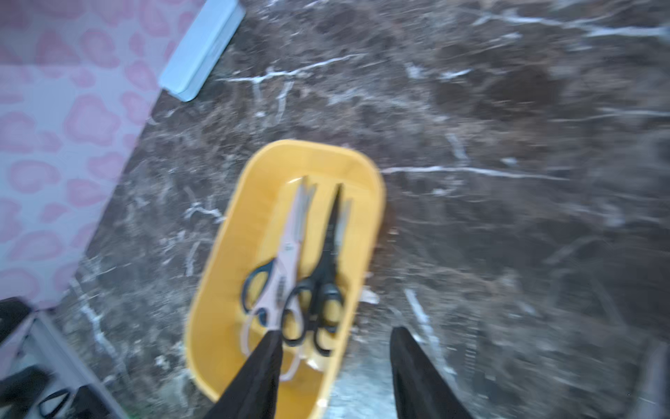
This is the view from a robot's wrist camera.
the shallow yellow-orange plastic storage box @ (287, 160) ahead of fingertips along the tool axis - 22 cm
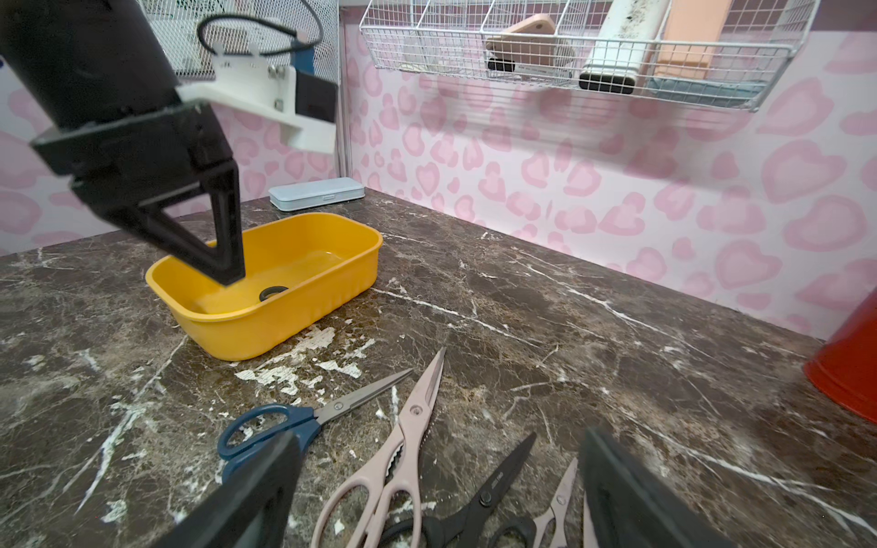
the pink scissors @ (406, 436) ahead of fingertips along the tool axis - 11 cm
